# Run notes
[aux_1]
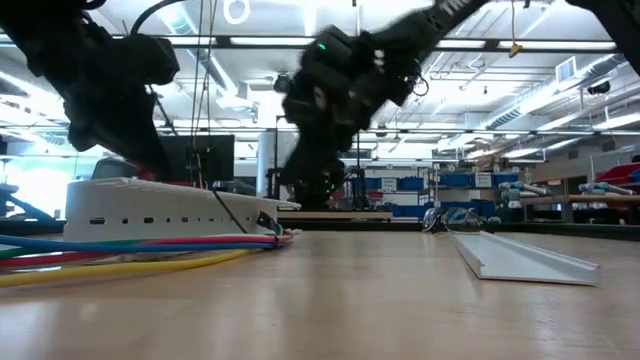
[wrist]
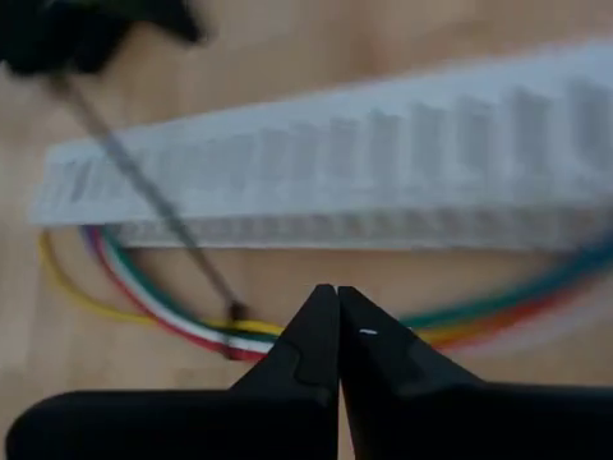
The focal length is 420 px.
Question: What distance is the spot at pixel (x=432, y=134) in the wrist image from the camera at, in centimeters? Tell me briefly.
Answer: Approximately 13.8 cm.

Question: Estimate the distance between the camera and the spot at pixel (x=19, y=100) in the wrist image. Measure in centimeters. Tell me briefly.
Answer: Estimated at 36.2 cm.

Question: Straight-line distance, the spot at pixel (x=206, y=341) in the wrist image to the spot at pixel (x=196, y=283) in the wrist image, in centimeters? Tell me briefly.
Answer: Somewhere around 3.2 cm.

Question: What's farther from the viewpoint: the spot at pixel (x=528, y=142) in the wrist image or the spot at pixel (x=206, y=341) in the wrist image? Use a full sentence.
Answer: The spot at pixel (x=206, y=341) in the wrist image lies farther out.

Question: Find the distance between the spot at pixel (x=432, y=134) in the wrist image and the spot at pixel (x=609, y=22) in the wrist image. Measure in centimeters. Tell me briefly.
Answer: I'd say 9.4 cm.

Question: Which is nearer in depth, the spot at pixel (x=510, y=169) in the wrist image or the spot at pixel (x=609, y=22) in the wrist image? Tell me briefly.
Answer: It's the spot at pixel (x=510, y=169) in the wrist image.

